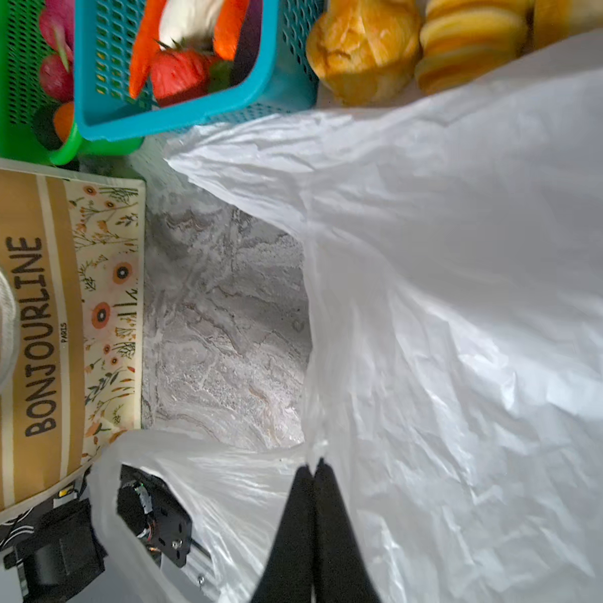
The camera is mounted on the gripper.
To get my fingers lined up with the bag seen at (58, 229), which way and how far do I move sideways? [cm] Left by 29.5 cm
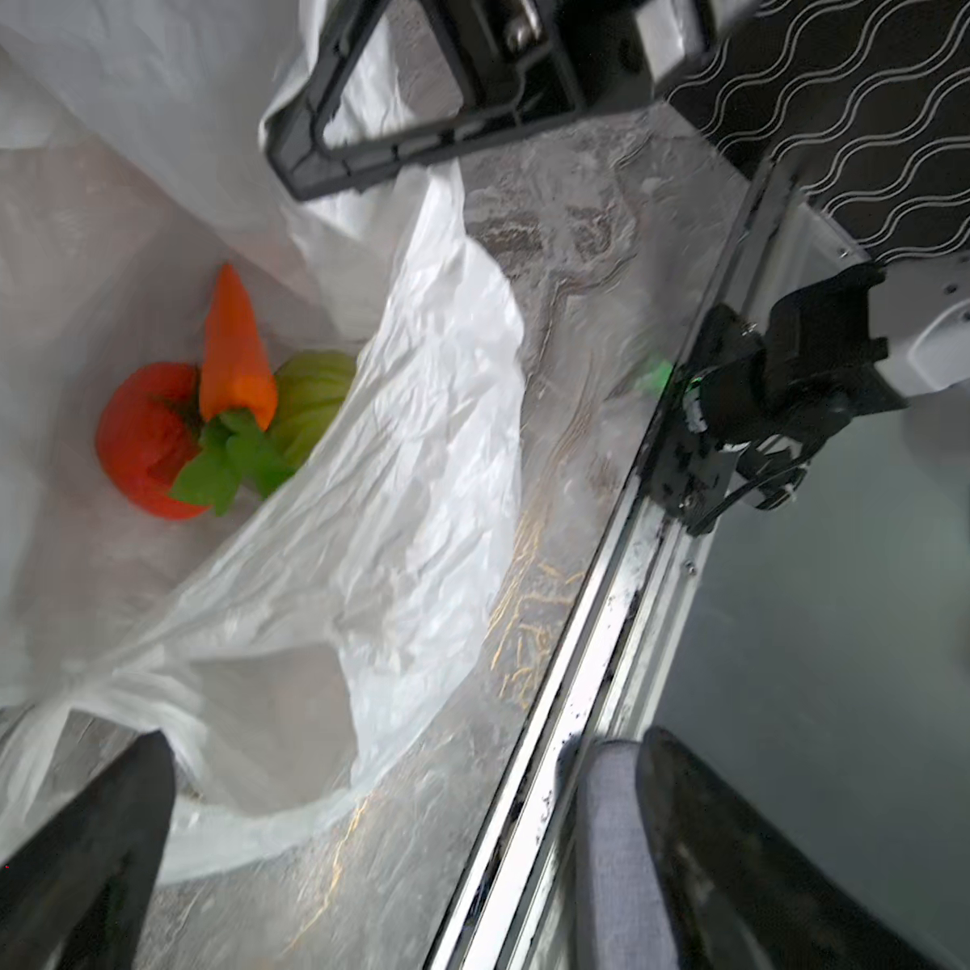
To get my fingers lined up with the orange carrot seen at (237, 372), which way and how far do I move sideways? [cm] Left by 8.1 cm
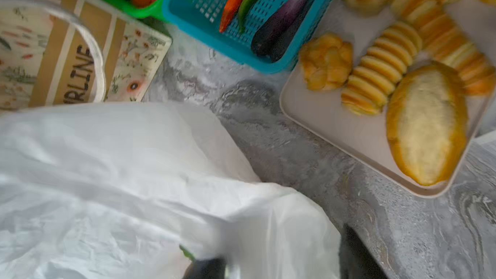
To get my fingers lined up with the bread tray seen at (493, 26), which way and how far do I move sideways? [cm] Right by 30.7 cm
